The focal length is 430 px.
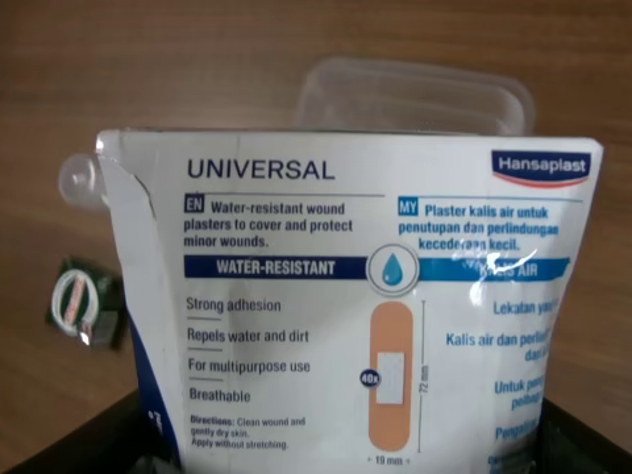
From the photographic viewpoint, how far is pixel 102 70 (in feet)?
1.479

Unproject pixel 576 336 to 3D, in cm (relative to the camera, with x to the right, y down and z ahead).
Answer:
(17.5, 6.7, 27.5)

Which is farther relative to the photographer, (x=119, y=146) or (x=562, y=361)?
(x=562, y=361)

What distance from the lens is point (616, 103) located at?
0.928ft

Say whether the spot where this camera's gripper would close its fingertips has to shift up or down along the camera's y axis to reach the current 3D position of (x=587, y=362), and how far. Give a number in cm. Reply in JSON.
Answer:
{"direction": "down", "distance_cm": 4.9}

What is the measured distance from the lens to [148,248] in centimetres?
7.1

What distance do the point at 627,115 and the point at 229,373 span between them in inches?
12.94

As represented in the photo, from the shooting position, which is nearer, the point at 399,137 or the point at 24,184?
the point at 399,137

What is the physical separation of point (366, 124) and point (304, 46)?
95 millimetres

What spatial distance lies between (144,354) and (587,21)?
1.195 feet

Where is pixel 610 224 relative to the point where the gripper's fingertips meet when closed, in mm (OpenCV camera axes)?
(194, -43, 181)

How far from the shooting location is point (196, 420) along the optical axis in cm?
7.3

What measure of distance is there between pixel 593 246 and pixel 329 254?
280 millimetres

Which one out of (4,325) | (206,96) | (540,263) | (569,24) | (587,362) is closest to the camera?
(540,263)

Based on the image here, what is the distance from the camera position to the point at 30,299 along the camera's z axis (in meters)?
0.443

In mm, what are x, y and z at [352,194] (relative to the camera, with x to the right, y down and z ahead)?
(6, -7, 69)

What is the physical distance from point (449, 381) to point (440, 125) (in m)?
0.285

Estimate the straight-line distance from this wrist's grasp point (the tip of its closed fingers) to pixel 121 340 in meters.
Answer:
0.359

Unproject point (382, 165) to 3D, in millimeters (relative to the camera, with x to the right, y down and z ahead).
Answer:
(11, -12, 69)

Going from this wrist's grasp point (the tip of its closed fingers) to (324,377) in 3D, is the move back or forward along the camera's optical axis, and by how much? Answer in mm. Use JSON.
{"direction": "back", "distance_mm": 24}

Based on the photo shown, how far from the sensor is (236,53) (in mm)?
397

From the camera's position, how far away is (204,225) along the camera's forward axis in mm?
70

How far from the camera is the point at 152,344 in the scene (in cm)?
7.3

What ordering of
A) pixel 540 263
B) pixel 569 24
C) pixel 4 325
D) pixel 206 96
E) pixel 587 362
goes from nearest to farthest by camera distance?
pixel 540 263, pixel 587 362, pixel 569 24, pixel 206 96, pixel 4 325

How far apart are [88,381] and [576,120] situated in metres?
0.464

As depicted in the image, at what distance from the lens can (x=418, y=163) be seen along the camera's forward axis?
2.70 inches

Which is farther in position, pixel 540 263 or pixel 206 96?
pixel 206 96
